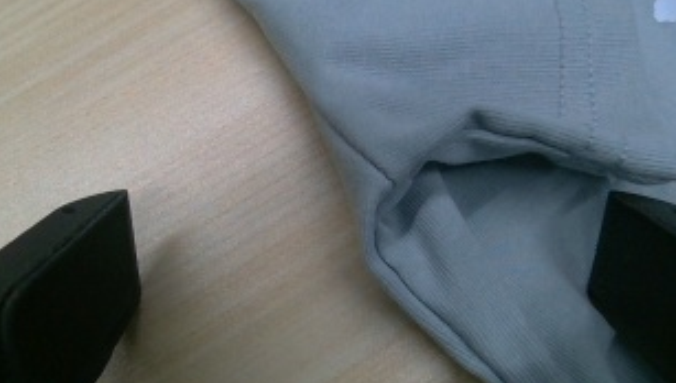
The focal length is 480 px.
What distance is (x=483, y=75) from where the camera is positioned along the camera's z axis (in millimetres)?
90

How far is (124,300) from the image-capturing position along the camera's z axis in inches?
3.29

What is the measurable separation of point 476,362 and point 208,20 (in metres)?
0.10

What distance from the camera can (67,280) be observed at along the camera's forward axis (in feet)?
0.22

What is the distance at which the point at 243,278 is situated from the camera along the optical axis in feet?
0.32

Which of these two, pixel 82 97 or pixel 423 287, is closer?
pixel 423 287

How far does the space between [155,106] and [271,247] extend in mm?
44

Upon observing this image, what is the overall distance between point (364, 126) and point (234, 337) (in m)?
0.05

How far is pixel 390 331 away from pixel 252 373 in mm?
28

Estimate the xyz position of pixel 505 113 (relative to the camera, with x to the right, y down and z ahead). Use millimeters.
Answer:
(30, -14, 86)

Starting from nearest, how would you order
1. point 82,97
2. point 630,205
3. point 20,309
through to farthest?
point 20,309 → point 630,205 → point 82,97

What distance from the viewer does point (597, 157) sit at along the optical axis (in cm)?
8.5

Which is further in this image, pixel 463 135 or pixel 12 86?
pixel 12 86

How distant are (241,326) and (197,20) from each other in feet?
0.24

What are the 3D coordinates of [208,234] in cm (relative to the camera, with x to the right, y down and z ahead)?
(-2.8, 0.9, 10.0)

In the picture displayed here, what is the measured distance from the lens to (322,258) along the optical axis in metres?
0.10

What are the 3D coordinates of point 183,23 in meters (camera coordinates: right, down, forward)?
(-0.038, -0.042, 0.117)

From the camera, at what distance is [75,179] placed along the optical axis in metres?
0.10

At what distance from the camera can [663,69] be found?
104 mm

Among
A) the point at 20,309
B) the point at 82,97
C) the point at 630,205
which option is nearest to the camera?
the point at 20,309

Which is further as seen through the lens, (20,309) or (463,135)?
(463,135)

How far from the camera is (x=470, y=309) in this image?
0.08 m

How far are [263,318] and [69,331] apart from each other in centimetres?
3.8
